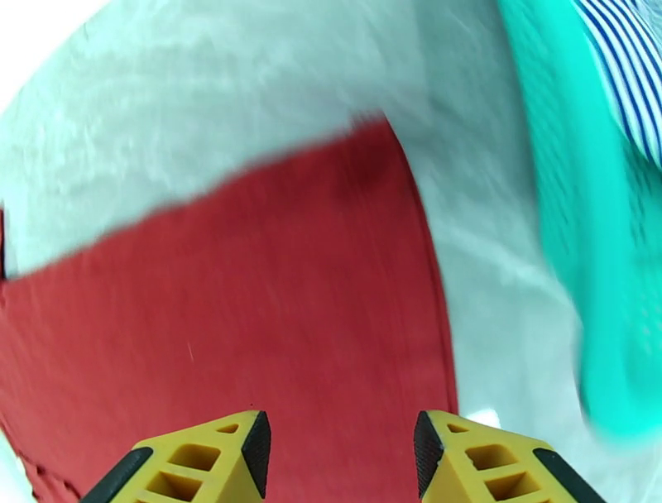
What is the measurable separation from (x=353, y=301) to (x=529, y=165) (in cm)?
11.3

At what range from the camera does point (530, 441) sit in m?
0.064

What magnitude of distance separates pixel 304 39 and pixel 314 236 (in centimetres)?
11.0

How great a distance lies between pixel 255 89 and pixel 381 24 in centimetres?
7.8

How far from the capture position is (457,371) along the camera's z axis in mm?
164

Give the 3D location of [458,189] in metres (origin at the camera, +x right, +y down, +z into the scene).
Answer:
(0.056, -0.031, 0.160)

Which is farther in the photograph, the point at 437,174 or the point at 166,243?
the point at 166,243

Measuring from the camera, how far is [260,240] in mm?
174

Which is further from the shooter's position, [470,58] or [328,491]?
[328,491]

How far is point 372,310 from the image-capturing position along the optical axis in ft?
0.553

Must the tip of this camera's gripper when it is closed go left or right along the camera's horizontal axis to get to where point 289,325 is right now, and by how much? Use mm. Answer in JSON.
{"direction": "left", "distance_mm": 29}

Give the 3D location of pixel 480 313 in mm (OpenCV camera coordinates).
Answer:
(69, 29, 161)

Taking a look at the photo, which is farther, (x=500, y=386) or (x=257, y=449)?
(x=500, y=386)

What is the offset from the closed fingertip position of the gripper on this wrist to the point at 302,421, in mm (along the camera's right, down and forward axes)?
(-24, 45, 87)

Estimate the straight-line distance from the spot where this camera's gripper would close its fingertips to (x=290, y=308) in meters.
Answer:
0.091

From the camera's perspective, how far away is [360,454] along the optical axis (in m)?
0.174

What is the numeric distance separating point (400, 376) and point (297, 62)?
0.571 ft

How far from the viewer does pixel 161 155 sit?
180 millimetres

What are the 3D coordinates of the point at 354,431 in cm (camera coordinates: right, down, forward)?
(0.7, 9.8, 17.4)

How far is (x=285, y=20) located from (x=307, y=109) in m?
0.063

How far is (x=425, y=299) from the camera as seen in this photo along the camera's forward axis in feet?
0.541

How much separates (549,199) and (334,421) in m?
0.161

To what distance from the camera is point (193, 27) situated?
173 mm

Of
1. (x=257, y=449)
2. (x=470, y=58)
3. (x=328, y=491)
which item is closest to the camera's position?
(x=257, y=449)

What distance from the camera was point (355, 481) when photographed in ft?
0.576

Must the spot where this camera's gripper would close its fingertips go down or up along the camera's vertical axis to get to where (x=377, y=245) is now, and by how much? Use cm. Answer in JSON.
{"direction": "up", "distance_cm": 5.3}

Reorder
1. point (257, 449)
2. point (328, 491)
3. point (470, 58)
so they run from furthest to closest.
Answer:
point (328, 491) > point (470, 58) > point (257, 449)
